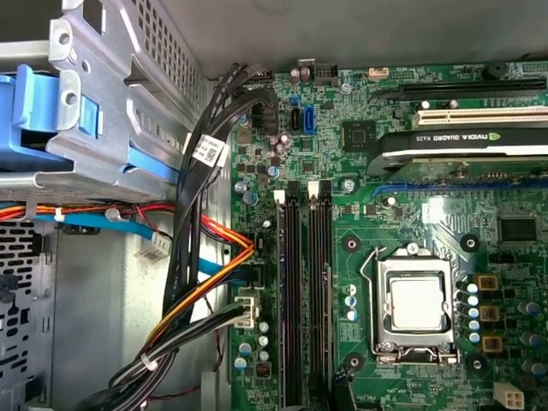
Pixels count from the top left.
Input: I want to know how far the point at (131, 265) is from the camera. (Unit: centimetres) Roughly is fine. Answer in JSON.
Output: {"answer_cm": 24}
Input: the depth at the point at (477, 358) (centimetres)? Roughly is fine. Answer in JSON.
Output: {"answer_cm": 22}
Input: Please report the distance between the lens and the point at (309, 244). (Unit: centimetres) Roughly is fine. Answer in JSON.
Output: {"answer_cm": 22}
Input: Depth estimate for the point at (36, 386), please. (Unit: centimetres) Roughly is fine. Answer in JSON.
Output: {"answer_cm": 24}
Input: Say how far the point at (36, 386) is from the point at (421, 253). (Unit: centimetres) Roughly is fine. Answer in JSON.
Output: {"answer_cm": 29}
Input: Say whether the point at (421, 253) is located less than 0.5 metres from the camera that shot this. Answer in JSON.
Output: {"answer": true}
